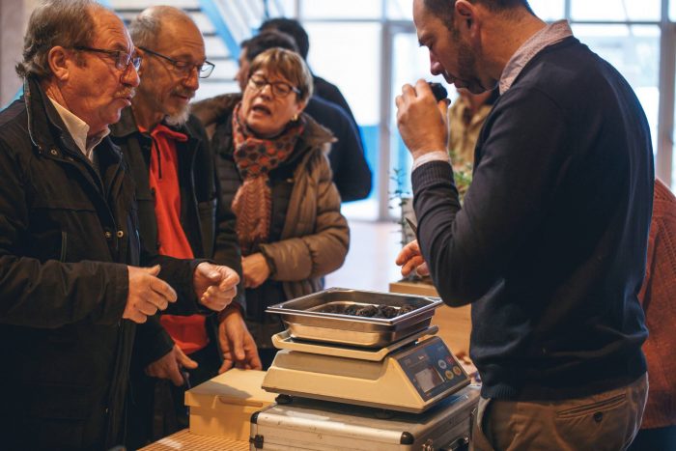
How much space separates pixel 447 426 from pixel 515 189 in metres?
0.64

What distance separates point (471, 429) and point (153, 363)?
37.5 inches

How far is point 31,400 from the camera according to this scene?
6.47 ft

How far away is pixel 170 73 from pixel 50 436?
109 cm

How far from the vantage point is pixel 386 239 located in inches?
440

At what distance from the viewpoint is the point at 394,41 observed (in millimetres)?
12453

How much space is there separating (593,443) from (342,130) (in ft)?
8.57

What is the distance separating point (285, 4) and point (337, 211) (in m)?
9.79

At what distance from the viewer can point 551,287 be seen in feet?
5.12

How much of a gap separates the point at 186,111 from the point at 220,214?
0.33 metres

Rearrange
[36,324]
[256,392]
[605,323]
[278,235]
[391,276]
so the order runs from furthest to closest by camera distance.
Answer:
[391,276]
[278,235]
[256,392]
[36,324]
[605,323]

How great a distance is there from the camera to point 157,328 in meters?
2.41

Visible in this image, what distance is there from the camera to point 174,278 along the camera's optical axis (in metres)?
2.26

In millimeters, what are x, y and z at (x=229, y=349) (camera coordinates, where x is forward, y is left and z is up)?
(2604, 308, -350)

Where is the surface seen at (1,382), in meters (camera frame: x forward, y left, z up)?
(1.97, 0.72, -0.34)

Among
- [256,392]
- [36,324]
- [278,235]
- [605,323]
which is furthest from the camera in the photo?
[278,235]

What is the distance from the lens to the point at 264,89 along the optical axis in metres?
3.30

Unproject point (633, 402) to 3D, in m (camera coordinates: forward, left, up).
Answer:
(1.65, -0.53, -0.32)

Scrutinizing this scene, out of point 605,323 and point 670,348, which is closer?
point 605,323

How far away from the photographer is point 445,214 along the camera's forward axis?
157 centimetres

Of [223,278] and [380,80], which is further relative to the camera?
[380,80]

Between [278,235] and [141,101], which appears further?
[278,235]

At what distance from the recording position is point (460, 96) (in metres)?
5.45
